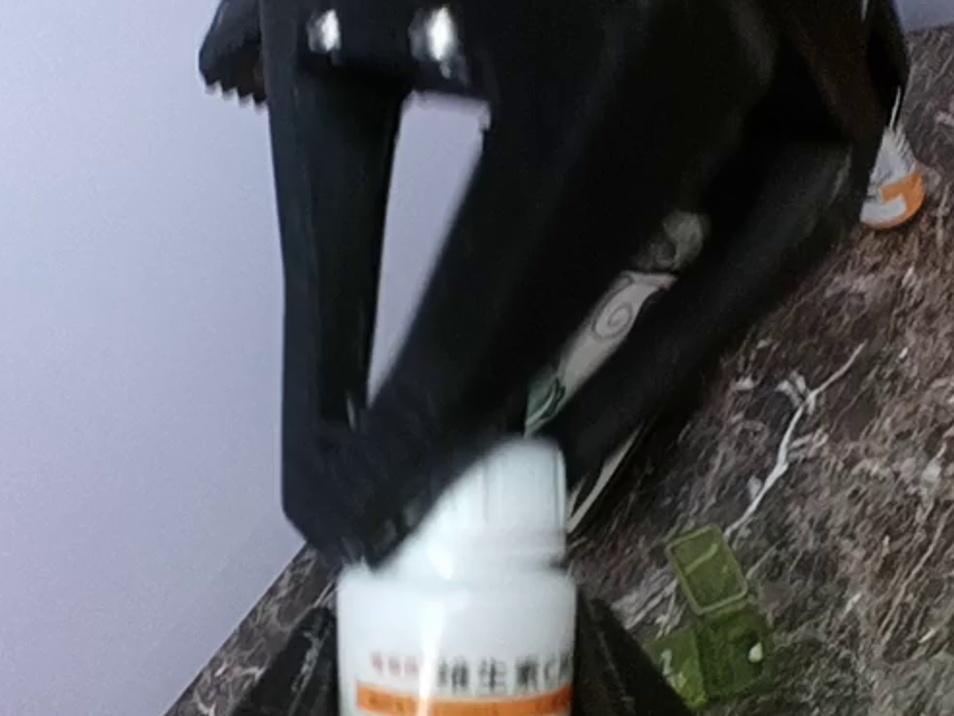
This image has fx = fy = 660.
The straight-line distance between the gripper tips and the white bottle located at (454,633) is 2.7 centimeters.
